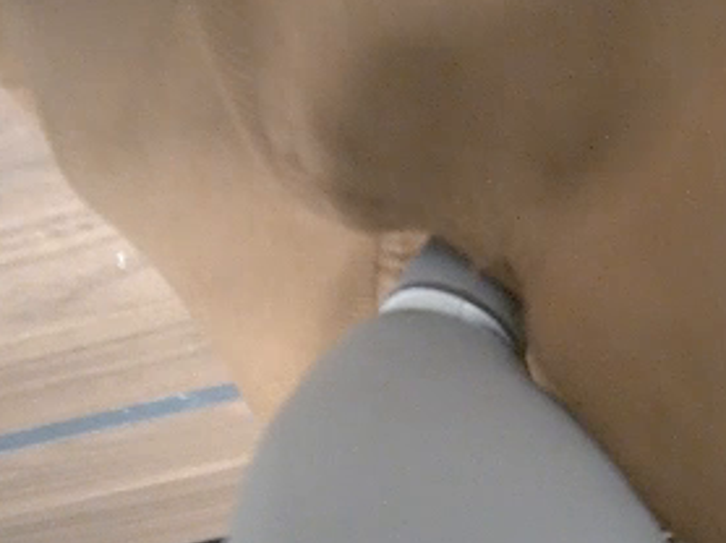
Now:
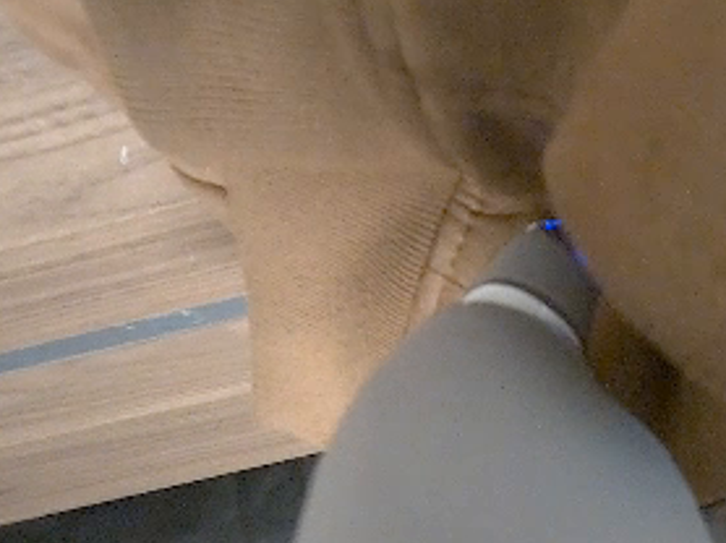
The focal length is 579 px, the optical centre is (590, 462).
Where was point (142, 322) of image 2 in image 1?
[138, 405]
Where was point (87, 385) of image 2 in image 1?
[82, 461]
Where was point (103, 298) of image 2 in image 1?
[99, 385]
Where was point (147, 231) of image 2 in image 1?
[144, 325]
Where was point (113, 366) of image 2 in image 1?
[109, 444]
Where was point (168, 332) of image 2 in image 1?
[165, 413]
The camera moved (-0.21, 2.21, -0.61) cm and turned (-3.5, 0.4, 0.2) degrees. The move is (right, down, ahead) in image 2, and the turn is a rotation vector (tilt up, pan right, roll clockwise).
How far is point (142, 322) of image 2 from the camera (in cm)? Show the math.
Match in image 1: (138, 405)
Lens distortion: small, but non-square pixels can throw off triangulation
Depth ≈ 29.5 cm
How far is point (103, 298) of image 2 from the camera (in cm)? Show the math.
Match in image 1: (99, 385)
Lens distortion: small, but non-square pixels can throw off triangulation
Depth ≈ 26.9 cm
